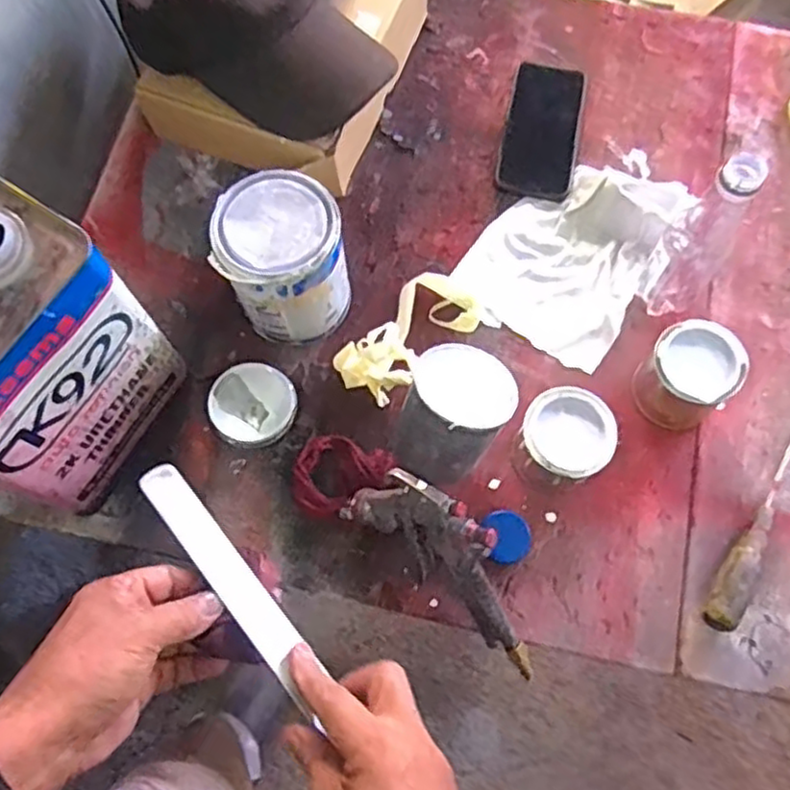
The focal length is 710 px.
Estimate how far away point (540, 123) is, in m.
0.734
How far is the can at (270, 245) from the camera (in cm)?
62.5
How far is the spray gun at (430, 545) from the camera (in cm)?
55.9
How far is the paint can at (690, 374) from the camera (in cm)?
61.3
